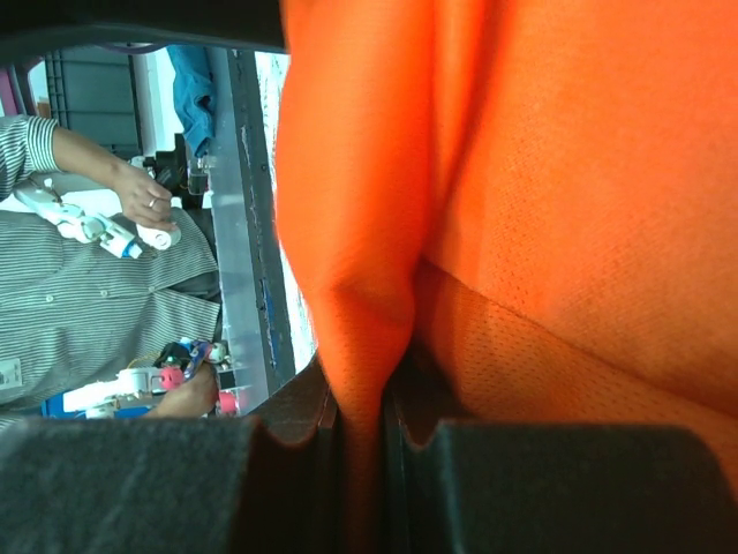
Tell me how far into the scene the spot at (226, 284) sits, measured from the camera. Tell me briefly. The distance between the lens and the spot at (226, 284) is 707 mm.
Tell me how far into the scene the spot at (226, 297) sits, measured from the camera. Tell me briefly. The distance between the lens and the spot at (226, 297) is 733 mm.
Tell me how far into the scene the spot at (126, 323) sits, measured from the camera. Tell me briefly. The distance between the lens and the spot at (126, 323) is 859 mm.
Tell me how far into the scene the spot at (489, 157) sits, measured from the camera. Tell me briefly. The distance between the lens and the spot at (489, 157) is 87 mm.
